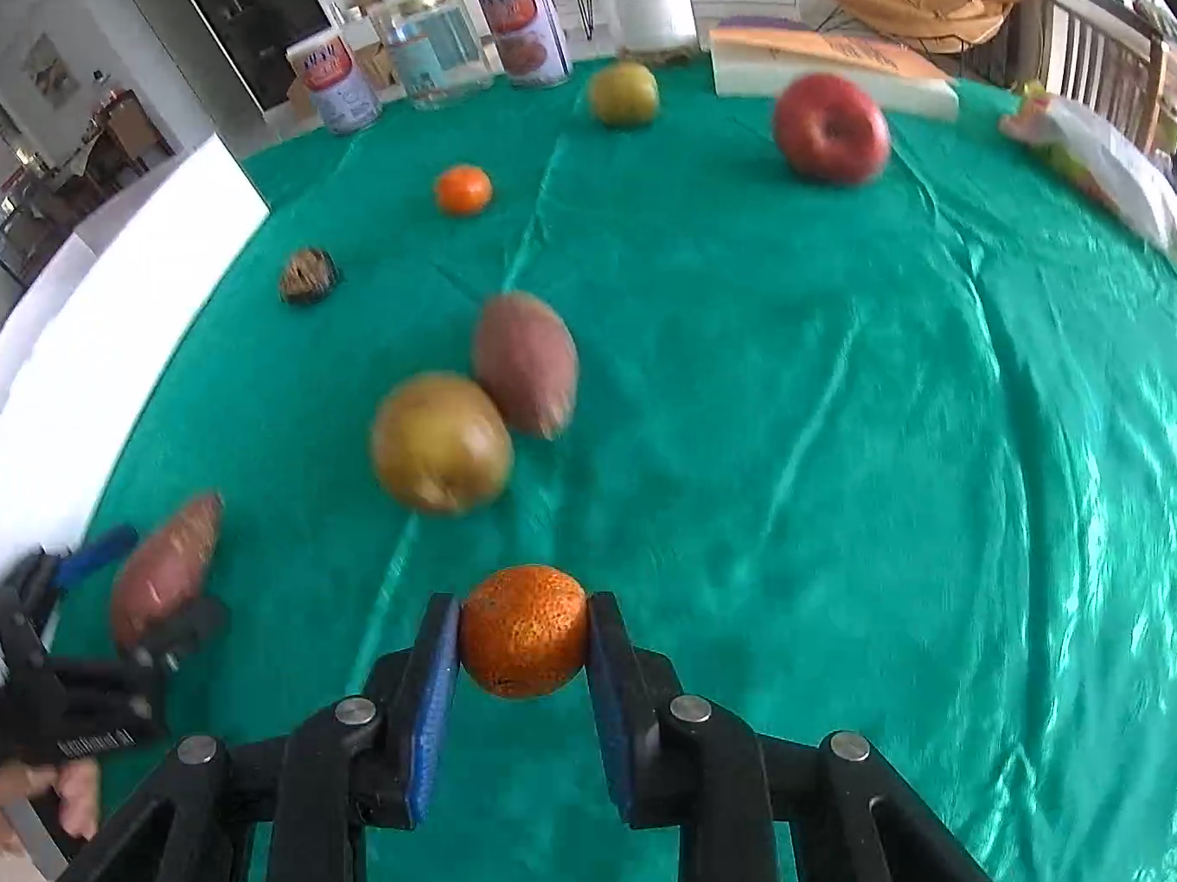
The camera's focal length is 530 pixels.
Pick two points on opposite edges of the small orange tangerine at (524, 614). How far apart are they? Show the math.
True size ≈ 3.0 cm
Opposite edges: (524, 565), (524, 699)
Size in pixels = 699 - 565 = 134 px
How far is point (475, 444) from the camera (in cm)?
16.7
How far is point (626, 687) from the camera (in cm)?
8.0
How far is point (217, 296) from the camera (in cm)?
35.7
